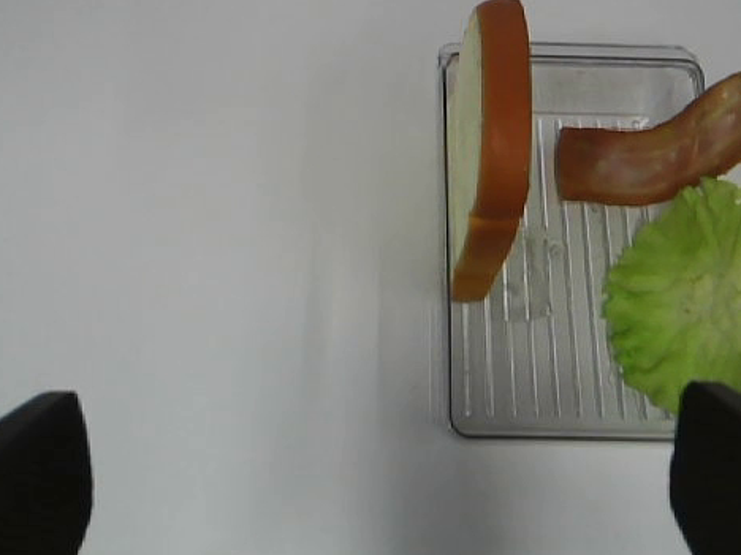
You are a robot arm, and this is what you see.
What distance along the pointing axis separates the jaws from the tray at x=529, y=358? Around 24.6 centimetres to go.
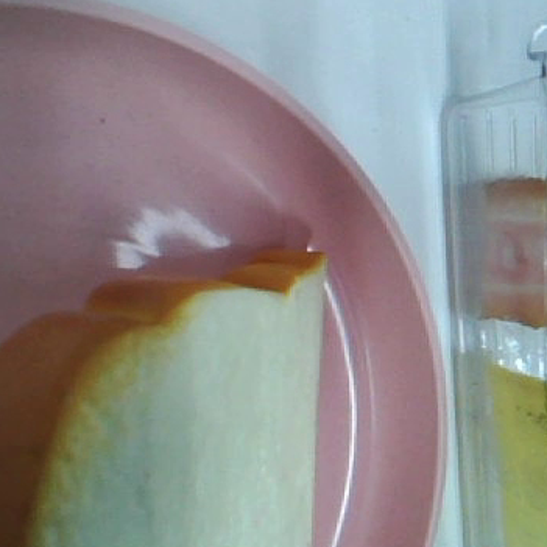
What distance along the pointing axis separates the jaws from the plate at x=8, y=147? Around 6.8 centimetres to go.
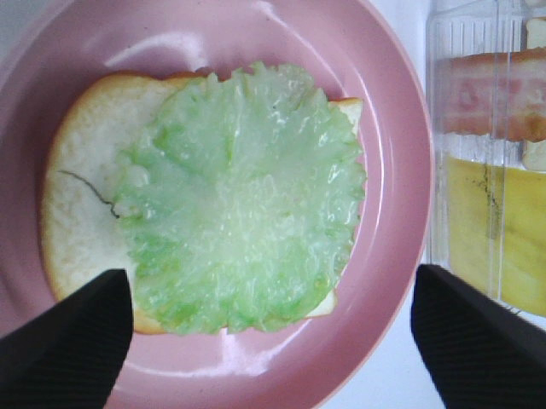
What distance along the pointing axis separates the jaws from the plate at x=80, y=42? Around 4.6 centimetres to go.
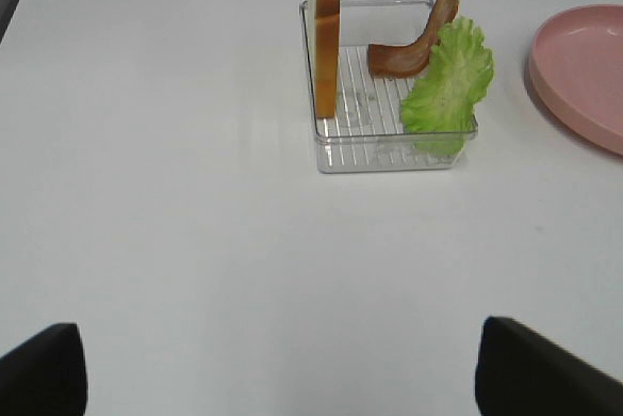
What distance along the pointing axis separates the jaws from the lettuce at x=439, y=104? Around 39.1 centimetres to go.
